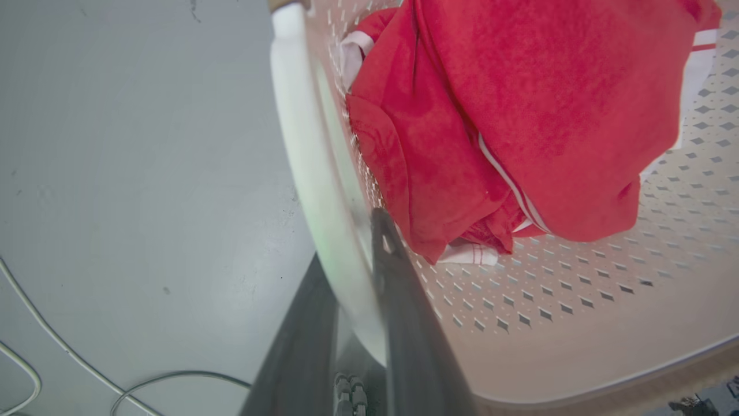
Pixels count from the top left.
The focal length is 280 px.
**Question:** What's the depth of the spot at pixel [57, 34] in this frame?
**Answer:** 0.363 m

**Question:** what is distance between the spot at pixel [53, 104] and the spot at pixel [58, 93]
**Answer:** 0.017 m

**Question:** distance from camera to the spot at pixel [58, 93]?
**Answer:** 0.371 m

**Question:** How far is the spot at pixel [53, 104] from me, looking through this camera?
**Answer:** 0.372 m

